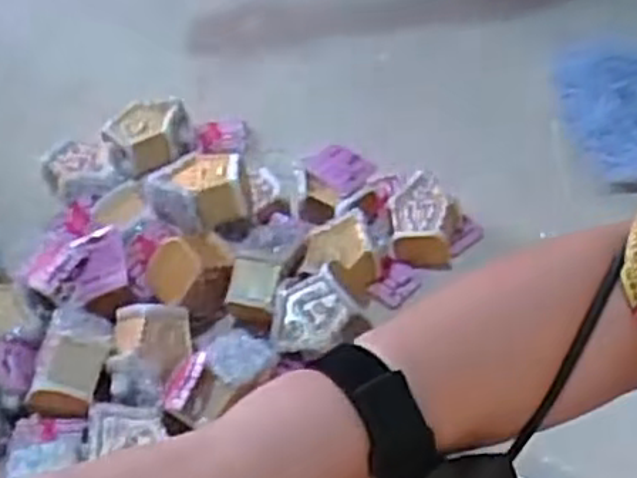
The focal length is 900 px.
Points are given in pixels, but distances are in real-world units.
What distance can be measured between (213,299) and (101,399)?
0.404 feet

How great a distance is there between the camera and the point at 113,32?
1119 mm

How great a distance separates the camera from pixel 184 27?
1.11 meters

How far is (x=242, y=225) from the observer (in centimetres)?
80.9

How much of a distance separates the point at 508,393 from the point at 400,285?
17.23 inches

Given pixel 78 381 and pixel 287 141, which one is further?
pixel 287 141

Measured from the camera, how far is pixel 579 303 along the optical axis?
388 mm

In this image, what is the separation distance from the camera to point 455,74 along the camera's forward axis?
106.1cm

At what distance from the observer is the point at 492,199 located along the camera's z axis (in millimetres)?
959

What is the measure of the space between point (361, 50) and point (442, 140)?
6.37 inches

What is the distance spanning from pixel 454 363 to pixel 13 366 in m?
0.48

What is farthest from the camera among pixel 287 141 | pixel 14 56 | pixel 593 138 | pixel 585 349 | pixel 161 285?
pixel 14 56

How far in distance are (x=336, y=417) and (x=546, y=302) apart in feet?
0.37

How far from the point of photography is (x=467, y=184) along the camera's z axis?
96.7 cm

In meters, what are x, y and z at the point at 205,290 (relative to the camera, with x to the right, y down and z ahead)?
(-0.094, 0.044, 0.776)

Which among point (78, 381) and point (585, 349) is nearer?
point (585, 349)

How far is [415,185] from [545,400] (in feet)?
1.54

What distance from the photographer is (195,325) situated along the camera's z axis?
0.81m

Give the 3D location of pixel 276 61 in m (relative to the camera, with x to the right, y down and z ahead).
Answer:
(-0.048, -0.209, 1.073)

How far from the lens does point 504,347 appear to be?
1.269 feet

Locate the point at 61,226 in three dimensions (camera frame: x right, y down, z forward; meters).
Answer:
(-0.239, -0.012, 0.880)

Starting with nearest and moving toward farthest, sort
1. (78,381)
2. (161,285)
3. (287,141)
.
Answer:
1. (78,381)
2. (161,285)
3. (287,141)

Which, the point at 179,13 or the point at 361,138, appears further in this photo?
the point at 179,13
